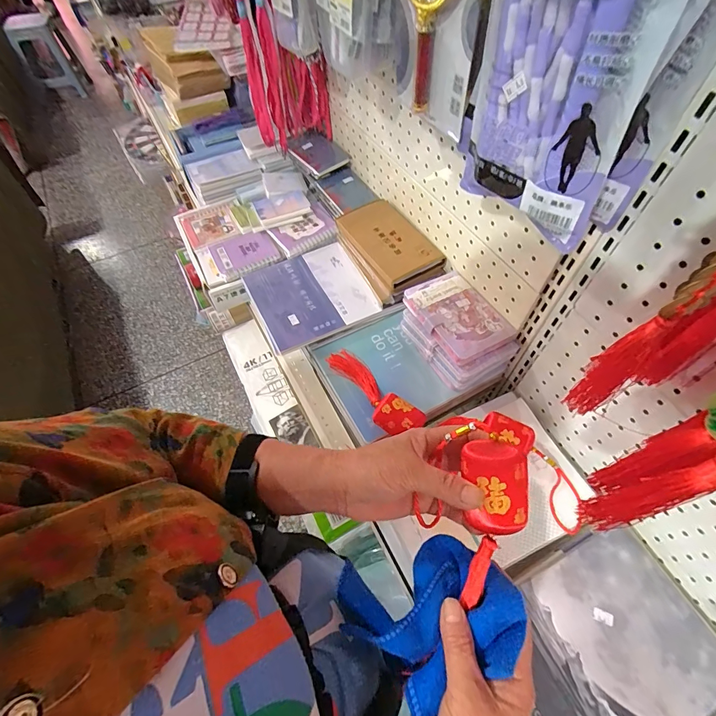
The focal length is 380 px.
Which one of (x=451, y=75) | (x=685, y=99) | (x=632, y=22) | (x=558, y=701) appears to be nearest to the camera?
(x=632, y=22)

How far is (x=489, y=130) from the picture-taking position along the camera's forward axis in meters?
0.317

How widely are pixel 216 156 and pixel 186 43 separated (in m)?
0.237

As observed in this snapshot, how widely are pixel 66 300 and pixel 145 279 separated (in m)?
0.322

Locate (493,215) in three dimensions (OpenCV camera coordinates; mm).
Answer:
(171, -180, 480)

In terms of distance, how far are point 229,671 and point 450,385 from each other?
0.440 m

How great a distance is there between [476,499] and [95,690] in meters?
0.234

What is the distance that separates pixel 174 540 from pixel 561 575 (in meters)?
0.448

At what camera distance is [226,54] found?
0.796 metres

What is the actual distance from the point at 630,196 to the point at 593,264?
81 mm

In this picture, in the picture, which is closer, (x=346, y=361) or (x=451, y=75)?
(x=451, y=75)

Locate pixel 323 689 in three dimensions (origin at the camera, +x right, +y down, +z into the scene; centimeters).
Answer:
(-2.5, 23.8, 27.3)

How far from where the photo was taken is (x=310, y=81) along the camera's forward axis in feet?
2.223

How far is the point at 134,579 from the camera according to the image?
7.73 inches

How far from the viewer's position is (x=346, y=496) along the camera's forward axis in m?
0.309

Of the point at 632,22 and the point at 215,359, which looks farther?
the point at 215,359

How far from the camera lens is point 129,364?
156.4cm

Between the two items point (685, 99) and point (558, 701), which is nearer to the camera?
point (685, 99)

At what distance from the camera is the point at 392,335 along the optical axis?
2.075 ft

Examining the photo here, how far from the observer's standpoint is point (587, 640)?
427mm

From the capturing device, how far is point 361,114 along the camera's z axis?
0.653 m

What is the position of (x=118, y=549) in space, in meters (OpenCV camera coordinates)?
(-0.128, 0.102, 0.203)

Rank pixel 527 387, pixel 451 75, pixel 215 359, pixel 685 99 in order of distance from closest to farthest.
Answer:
pixel 685 99, pixel 451 75, pixel 527 387, pixel 215 359
